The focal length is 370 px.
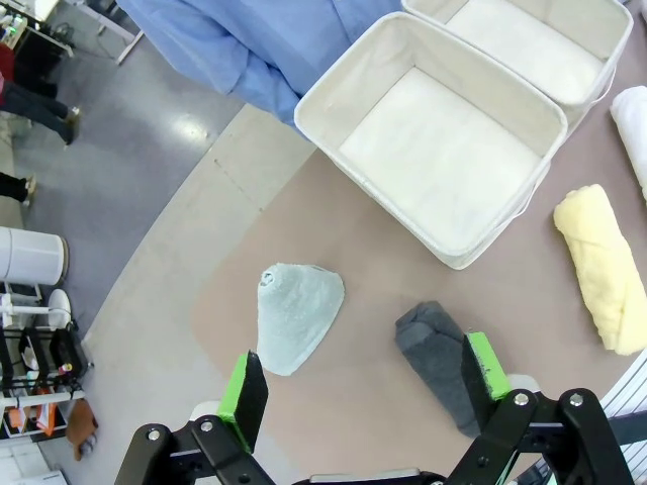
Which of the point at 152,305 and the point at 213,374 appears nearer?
the point at 213,374

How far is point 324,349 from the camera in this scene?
0.549 m

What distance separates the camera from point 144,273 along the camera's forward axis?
1934 millimetres

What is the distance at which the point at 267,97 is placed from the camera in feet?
2.211

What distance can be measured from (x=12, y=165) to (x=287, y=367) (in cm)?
481.1

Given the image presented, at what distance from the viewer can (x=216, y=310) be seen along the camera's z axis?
634mm

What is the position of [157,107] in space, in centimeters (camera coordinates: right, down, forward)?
(-108.3, -91.6, 213.7)

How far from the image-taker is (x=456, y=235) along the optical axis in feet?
1.599

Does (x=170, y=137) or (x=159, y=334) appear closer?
(x=159, y=334)

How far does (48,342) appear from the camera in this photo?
2.108m

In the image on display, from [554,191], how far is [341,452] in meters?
0.506

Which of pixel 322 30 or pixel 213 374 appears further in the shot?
pixel 213 374

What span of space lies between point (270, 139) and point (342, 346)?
1357 millimetres

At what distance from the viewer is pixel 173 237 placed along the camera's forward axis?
73.42 inches

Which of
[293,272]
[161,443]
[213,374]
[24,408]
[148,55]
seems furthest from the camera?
[148,55]

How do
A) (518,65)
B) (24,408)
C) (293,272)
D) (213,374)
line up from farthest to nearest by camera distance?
(24,408) → (213,374) → (518,65) → (293,272)

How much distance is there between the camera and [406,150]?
0.529 meters

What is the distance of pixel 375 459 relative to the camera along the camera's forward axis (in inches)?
19.41

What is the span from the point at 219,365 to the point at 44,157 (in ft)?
11.762

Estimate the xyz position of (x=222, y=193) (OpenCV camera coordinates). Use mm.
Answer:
(-488, -261, 1761)

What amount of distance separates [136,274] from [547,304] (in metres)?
2.069

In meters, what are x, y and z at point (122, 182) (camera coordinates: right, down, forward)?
(-1.315, -0.423, 2.161)

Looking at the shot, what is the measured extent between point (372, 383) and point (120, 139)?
249.5 centimetres
